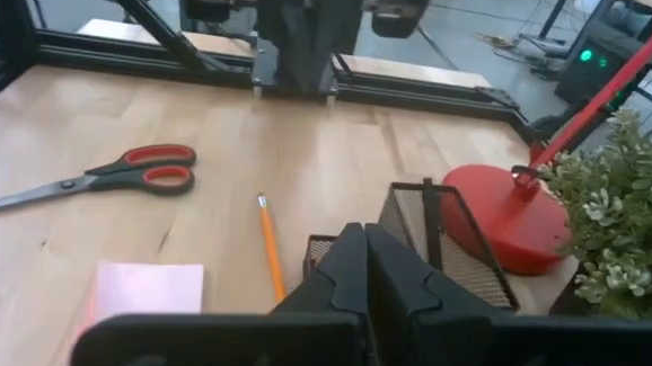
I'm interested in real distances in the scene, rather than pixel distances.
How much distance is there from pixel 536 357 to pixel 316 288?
1.54 inches

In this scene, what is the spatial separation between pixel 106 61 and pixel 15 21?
4.03 inches

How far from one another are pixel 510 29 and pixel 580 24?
0.656m

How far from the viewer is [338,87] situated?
1.802ft

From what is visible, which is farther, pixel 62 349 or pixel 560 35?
pixel 560 35

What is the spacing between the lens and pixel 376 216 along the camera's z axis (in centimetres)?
38.0

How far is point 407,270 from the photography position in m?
0.075

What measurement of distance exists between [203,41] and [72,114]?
26.8cm

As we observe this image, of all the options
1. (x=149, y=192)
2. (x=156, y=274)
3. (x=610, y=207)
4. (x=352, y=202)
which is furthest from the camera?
(x=352, y=202)

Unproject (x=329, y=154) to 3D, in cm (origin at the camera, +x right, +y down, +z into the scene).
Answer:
(0.5, -3.4, 44.7)

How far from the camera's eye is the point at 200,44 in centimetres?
60.4

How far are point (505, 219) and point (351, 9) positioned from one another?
25.8 cm

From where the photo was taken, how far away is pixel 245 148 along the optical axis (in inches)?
16.87

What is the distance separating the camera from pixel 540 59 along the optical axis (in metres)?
3.550

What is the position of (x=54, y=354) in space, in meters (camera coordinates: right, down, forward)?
(-0.172, 0.109, 0.229)

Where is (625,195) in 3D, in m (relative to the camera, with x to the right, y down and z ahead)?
(0.187, 0.008, 0.222)

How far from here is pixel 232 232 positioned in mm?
329

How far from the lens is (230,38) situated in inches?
25.47

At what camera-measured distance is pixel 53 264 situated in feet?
0.902

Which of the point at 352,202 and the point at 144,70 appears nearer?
the point at 352,202

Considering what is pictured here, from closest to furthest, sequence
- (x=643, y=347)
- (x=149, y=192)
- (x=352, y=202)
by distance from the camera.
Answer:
(x=643, y=347) < (x=149, y=192) < (x=352, y=202)

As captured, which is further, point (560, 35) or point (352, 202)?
point (560, 35)

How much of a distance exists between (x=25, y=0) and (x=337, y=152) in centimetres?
42.8
